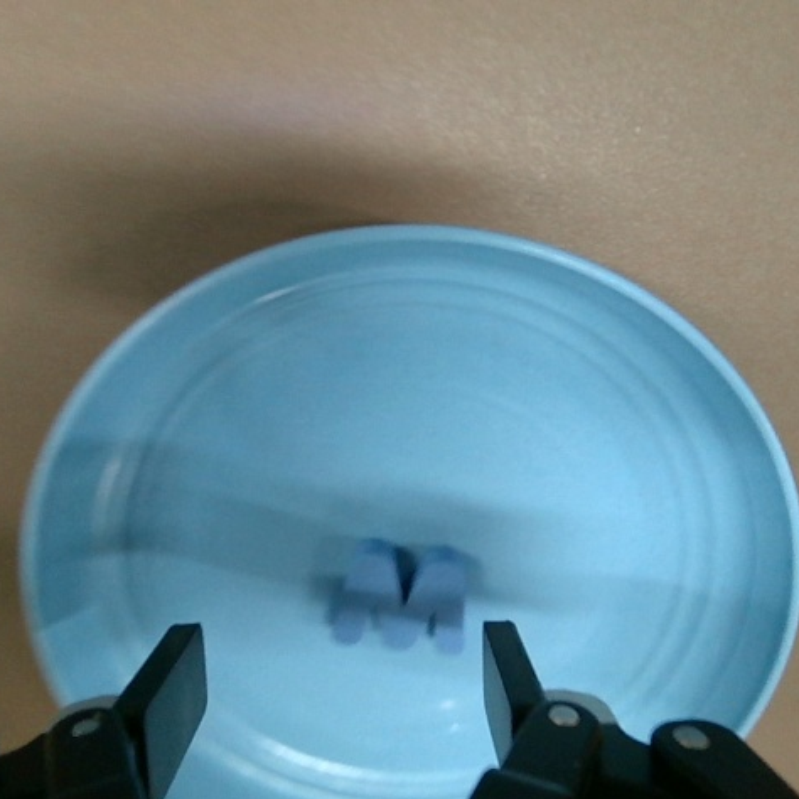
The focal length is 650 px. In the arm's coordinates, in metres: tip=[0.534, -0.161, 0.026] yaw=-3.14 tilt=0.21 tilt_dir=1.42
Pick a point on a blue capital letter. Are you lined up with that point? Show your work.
Blue capital letter: pixel (395, 595)
Going straight down, the gripper lands at: (348, 604)
Error right in the image: about 0.013 m
Error up in the image: about 0.002 m
Image right, in the arm's axes = (cos(yaw), sin(yaw)) = (cos(-3.14), sin(-3.14)) = (-1.000, -0.002)
Image up, in the arm's axes = (-sin(yaw), cos(yaw)) = (0.002, -1.000)
Move = error right * image right + error up * image up = 0.013 * (-1.000, -0.002) + 0.002 * (0.002, -1.000) = (-0.013, -0.002) m
Goal = tip + move = (0.534, -0.161) + (-0.013, -0.002) = (0.521, -0.163) m
Distance to move = sqrt((-0.013)^2 + (-0.002)^2) = 0.013 m
Lined up (within 0.02 m)? 0.013 < 0.02, so yes
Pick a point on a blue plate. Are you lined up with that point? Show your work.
Blue plate: pixel (636, 437)
Going straight down, the gripper lands at: (348, 604)
Error right in the image: about 0.075 m
Error up in the image: about 0.047 m
Image right, in the arm's axes = (cos(yaw), sin(yaw)) = (cos(-3.14), sin(-3.14)) = (-1.000, -0.002)
Image up, in the arm's axes = (-sin(yaw), cos(yaw)) = (0.002, -1.000)
Move = error right * image right + error up * image up = 0.075 * (-1.000, -0.002) + 0.047 * (0.002, -1.000) = (-0.075, -0.047) m
Goal = tip + move = (0.534, -0.161) + (-0.075, -0.047) = (0.459, -0.208) m
Distance to move = sqrt((-0.075)^2 + (-0.047)^2) = 0.089 m
Lined up (within 0.02 m)? 0.089 >= 0.02, so no
